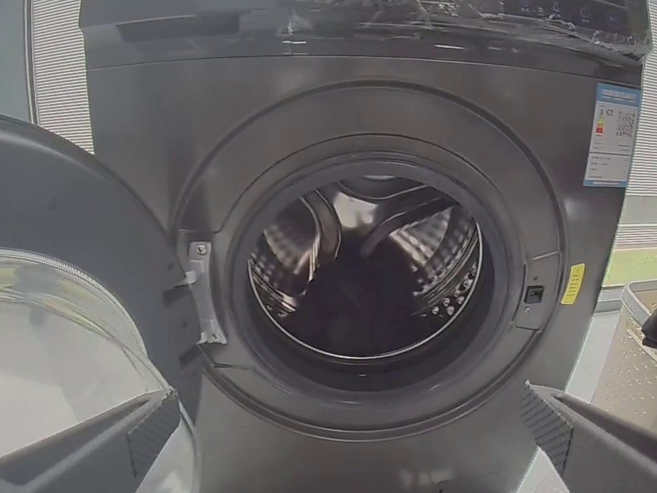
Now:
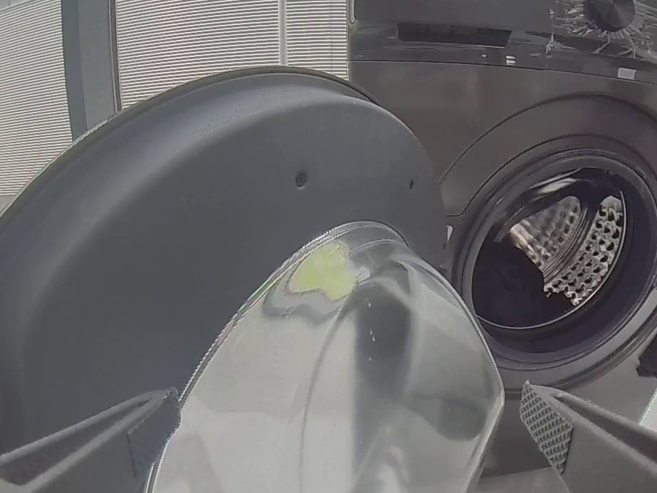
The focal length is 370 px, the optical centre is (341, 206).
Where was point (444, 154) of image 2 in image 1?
[186, 162]
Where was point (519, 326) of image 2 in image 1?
[353, 356]
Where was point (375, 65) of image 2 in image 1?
[104, 72]
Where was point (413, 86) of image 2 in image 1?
[144, 89]
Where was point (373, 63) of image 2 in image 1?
[102, 70]
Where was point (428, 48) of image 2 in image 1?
[156, 46]
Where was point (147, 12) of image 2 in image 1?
[60, 16]
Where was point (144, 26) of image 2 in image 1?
[57, 30]
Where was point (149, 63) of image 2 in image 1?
[60, 65]
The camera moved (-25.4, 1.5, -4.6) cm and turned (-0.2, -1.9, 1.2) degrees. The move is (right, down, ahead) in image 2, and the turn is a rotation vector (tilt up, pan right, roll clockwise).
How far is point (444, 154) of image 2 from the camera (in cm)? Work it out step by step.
In image 1: (186, 162)
Lens distortion: too large to triangulate
Estimated depth ≈ 39.6 cm
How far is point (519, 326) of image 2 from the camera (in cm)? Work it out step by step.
In image 1: (353, 356)
Lens distortion: too large to triangulate
Estimated depth ≈ 56.4 cm
